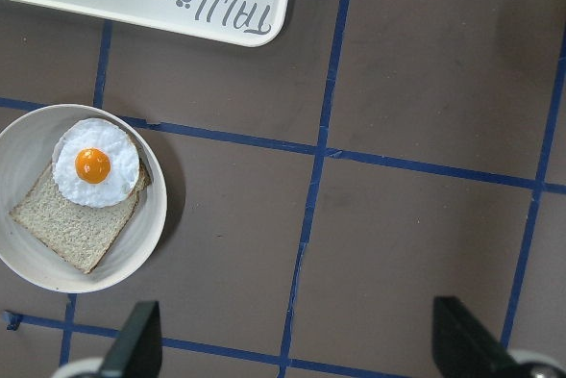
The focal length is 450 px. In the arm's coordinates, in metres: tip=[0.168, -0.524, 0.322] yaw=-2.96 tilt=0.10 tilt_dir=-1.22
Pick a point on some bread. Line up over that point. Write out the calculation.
Bread: pixel (80, 233)
Spot straight below the gripper: (278, 196)
Offset right in the picture ≈ -0.212 m
Offset up in the picture ≈ -0.033 m
Picture right, in the arm's axes = (cos(yaw), sin(yaw)) = (cos(-2.96), sin(-2.96)) = (-0.984, -0.181)
Picture up, in the arm's axes = (-sin(yaw), cos(yaw)) = (0.181, -0.984)
Move = offset right · picture right + offset up · picture up = -0.212 · (-0.984, -0.181) + (-0.033) · (0.181, -0.984) = (0.203, 0.071) m
Target = tip + move = (0.168, -0.524) + (0.203, 0.071) = (0.371, -0.453) m
Distance to move = √(0.203² + 0.071²) = 0.215 m
Lined up to begin with (within 0.02 m)? 0.215 ≥ 0.02, so no
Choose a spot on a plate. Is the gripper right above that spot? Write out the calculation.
Plate: pixel (18, 156)
Spot straight below the gripper: (278, 196)
Offset right in the picture ≈ -0.276 m
Offset up in the picture ≈ 0.050 m
Picture right, in the arm's axes = (cos(yaw), sin(yaw)) = (cos(-2.96), sin(-2.96)) = (-0.984, -0.181)
Picture up, in the arm's axes = (-sin(yaw), cos(yaw)) = (0.181, -0.984)
Move = offset right · picture right + offset up · picture up = -0.276 · (-0.984, -0.181) + 0.050 · (0.181, -0.984) = (0.281, 0.001) m
Target = tip + move = (0.168, -0.524) + (0.281, 0.001) = (0.449, -0.523) m
Distance to move = √(0.281² + 0.001²) = 0.281 m
Lined up (within 0.02 m)? 0.281 ≥ 0.02, so no
